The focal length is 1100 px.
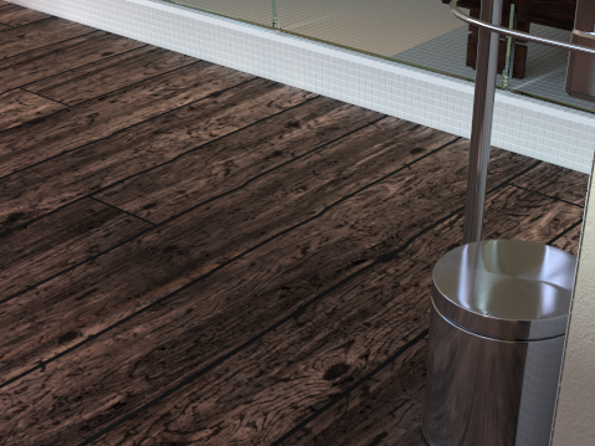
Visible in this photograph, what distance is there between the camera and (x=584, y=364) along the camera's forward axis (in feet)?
4.16

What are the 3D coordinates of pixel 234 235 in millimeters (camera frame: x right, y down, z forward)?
(-123, 25, 2148)

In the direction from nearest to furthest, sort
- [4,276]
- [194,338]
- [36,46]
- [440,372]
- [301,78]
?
[440,372] → [194,338] → [4,276] → [301,78] → [36,46]

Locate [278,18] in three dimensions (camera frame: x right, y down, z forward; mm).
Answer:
(-47, -522, 2825)

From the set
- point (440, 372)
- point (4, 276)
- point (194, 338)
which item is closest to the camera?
point (440, 372)

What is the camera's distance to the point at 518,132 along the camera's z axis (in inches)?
96.0

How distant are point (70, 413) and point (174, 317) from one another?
0.29 m

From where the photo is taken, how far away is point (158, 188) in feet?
7.68

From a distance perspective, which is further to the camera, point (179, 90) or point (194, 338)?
point (179, 90)

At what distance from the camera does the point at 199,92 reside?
283 centimetres

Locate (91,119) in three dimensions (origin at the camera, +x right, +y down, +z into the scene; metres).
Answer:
(-0.50, -0.25, 2.68)

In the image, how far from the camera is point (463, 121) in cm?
253

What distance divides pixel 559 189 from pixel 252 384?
91 centimetres

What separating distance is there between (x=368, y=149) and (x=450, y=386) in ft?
3.61

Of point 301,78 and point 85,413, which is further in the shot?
point 301,78

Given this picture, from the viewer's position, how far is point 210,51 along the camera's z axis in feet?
9.88

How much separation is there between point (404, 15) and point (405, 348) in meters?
1.02

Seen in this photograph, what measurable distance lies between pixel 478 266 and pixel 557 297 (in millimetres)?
120

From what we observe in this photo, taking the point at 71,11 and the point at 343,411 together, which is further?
the point at 71,11

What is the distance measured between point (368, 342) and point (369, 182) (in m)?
0.60

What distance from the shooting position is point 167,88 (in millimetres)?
2855

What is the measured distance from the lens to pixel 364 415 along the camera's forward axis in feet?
5.41

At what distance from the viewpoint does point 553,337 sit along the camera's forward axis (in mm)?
1380
